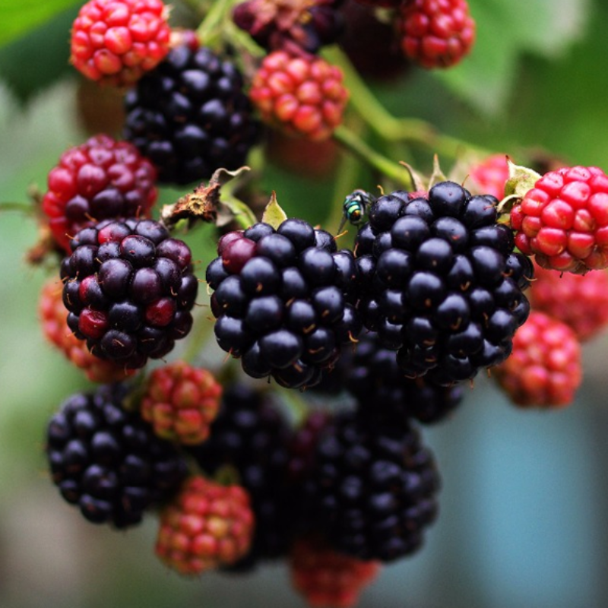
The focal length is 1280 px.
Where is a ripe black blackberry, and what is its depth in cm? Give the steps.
Pixel: (441, 282)
Edge pixels: (415, 195), (471, 376)
Size in the image = √((471 - 415)² + (376 - 195)²) = 189 px
Actual size ≈ 2.3 cm
Depth = focal length · actual size / size in the image = 1280 · 2.3 / 189 = 15.6 cm
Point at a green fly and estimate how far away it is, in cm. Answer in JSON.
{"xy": [356, 207], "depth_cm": 16.3}
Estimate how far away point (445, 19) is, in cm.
18.5
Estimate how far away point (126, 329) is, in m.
0.16
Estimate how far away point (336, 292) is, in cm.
15.2
